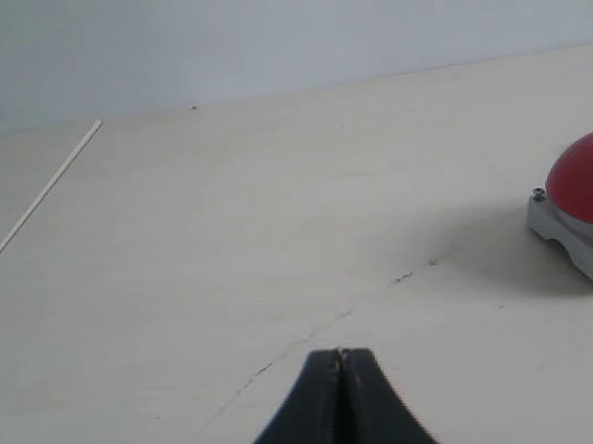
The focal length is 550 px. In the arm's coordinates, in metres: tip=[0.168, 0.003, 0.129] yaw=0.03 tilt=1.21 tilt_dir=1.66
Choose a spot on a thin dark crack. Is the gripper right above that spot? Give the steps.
Thin dark crack: at (265, 368)
Spot straight below the gripper: below the picture
Offset right in the picture ≈ -0.067 m
Offset up in the picture ≈ 0.130 m
Picture right, in the arm's axes = (cos(yaw), sin(yaw)) = (cos(0.03), sin(0.03)) = (1.000, 0.030)
Picture up, in the arm's axes = (-sin(yaw), cos(yaw)) = (-0.030, 1.000)
Move = offset right · picture right + offset up · picture up = -0.067 · (1.000, 0.030) + 0.130 · (-0.030, 1.000) = (-0.071, 0.128) m
New position = tip + move = (0.168, 0.003) + (-0.071, 0.128) = (0.097, 0.131) m
Length of the move = √((-0.071)² + 0.128²) = 0.146 m
Lined up (within 0.02 m)? 0.146 ≥ 0.02, so no
